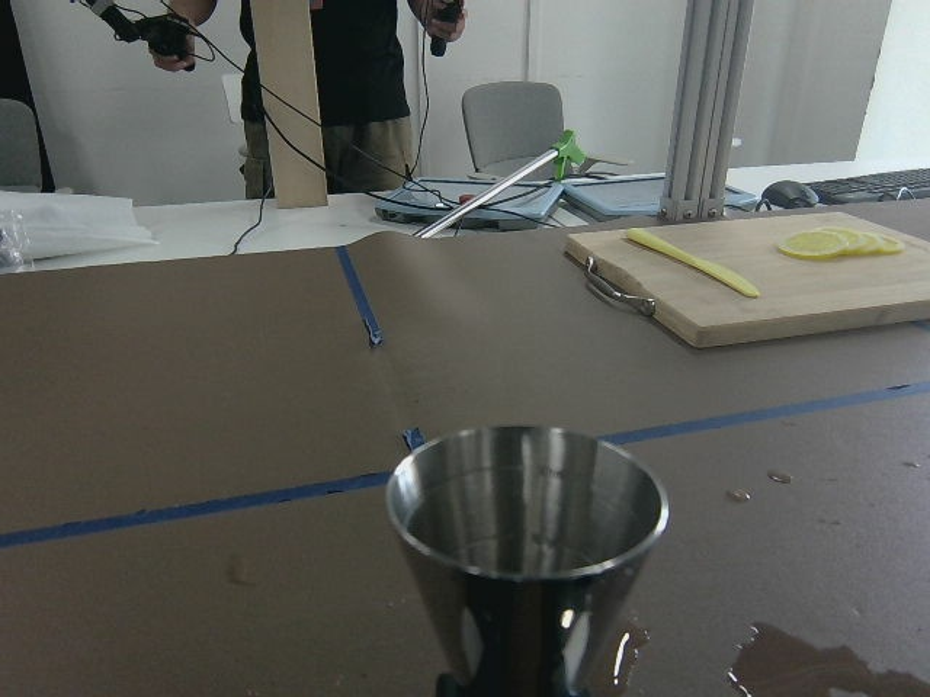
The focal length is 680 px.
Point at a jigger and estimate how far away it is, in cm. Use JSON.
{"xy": [528, 526], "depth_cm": 20.4}
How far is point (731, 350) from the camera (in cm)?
46.8
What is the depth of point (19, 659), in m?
0.245
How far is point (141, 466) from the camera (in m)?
0.353
